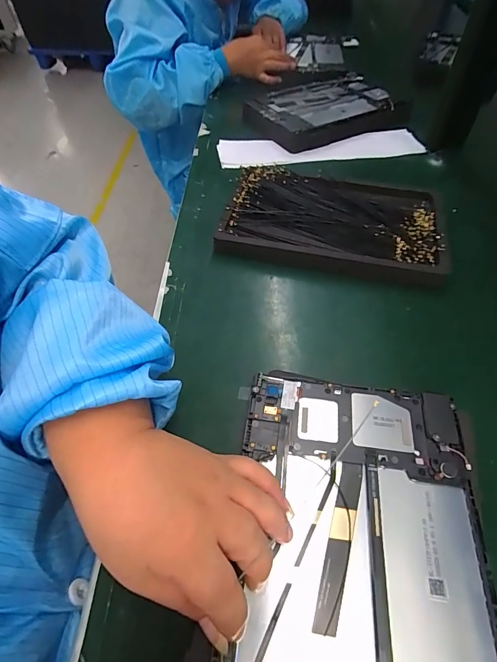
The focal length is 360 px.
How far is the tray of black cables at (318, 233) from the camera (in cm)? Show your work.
Edge pixels: (221, 217), (450, 254)
True size ≈ 27.3 cm
Size in pixels = √((450 − 221)² + (254 − 217)²) = 232 px
Depth = focal length × true size / size in pixels = 360 × 27.3 / 232 = 42.4 cm
